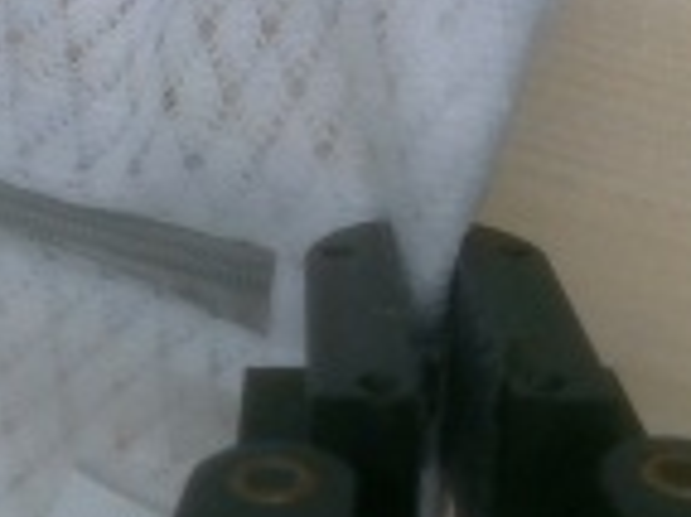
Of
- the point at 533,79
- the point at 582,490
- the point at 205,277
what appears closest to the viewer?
the point at 582,490

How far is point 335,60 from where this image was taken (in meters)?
0.114

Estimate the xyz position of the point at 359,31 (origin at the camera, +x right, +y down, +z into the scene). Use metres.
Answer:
(0.002, -0.024, 0.111)

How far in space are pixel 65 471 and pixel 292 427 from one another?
66 mm

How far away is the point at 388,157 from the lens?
108 millimetres

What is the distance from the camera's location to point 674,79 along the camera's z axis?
15.8cm

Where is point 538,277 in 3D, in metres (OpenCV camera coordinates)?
(0.017, 0.002, 0.093)

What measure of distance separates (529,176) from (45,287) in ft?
0.243

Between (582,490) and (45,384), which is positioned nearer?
(582,490)

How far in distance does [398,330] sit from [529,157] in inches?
3.26

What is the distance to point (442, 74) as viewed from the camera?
0.344 feet

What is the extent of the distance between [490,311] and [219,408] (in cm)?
5.3

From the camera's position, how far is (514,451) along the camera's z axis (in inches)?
2.96

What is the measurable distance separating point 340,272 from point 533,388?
0.023 m

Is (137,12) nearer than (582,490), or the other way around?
(582,490)

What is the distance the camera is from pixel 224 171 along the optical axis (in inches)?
4.91

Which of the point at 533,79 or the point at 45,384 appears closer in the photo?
the point at 45,384

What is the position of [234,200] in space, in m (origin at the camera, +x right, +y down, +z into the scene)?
(-0.013, -0.007, 0.125)

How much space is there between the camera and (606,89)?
0.521 ft

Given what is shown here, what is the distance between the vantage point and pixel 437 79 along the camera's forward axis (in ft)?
0.345

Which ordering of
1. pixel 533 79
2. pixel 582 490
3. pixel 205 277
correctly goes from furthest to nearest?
pixel 533 79, pixel 205 277, pixel 582 490

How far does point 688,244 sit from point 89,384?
0.091 m

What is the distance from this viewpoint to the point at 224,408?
13.0 cm
